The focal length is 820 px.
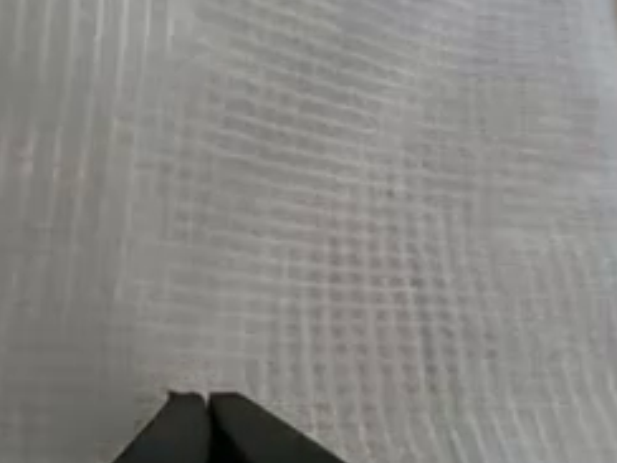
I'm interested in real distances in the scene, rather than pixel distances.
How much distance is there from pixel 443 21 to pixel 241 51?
0.140ft

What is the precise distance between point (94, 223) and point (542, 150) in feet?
0.269

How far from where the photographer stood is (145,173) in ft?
0.398

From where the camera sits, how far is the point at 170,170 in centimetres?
12.3

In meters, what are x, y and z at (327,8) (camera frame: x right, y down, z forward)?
(0.002, -0.038, 0.146)

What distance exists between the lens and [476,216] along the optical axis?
0.470ft

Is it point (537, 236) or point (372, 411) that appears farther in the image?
point (537, 236)

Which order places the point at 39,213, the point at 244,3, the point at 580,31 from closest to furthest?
the point at 39,213 → the point at 244,3 → the point at 580,31

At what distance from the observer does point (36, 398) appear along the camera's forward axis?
0.106m

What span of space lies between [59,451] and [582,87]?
11.8cm

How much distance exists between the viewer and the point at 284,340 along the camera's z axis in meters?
0.121

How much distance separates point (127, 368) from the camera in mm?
111

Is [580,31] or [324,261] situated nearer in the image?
[324,261]

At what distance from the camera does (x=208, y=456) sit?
0.277ft

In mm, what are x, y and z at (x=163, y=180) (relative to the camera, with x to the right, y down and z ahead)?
(-22, -8, 122)

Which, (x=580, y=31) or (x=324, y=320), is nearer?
(x=324, y=320)

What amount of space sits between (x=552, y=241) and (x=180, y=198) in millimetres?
64

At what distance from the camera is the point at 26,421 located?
0.104m

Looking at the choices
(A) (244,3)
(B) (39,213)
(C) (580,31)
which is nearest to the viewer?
(B) (39,213)

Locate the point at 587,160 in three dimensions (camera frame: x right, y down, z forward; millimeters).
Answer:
(48, -12, 159)

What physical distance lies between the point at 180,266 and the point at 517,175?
63mm

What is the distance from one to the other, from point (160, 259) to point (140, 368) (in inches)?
0.65

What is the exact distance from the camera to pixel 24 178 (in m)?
0.114
